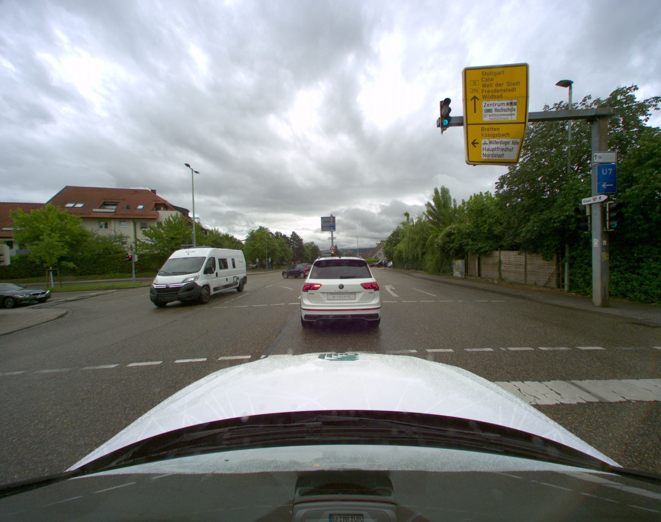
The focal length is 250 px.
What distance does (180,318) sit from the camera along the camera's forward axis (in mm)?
7365

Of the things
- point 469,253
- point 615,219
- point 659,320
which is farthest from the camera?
point 469,253

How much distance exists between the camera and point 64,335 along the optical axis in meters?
6.16

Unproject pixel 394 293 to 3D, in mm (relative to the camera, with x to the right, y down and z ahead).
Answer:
(2723, 1558, 11374)

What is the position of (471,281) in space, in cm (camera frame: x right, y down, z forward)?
(893, 141, 1620)

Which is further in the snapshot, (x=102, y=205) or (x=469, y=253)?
(x=102, y=205)

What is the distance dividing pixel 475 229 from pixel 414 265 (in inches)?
749

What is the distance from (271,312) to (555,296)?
10.8m

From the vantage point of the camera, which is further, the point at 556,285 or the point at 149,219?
the point at 149,219

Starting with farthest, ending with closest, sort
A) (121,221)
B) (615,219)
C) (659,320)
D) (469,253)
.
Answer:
(121,221) → (469,253) → (615,219) → (659,320)

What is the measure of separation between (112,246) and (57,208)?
7.67m

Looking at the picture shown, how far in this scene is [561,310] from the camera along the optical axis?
7.64 m

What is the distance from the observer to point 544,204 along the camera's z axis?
40.4 feet

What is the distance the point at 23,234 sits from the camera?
28838mm

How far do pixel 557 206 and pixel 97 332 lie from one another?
52.9 feet

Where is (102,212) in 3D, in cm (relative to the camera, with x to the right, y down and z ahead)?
(-3462, -695, 3689)

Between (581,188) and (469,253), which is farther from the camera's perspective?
(469,253)

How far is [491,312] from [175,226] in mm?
38849

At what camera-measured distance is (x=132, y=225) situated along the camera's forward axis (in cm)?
3767

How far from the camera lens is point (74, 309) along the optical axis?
11909 millimetres

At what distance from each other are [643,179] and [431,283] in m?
10.3

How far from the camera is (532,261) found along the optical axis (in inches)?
502

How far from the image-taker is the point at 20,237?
94.2 ft
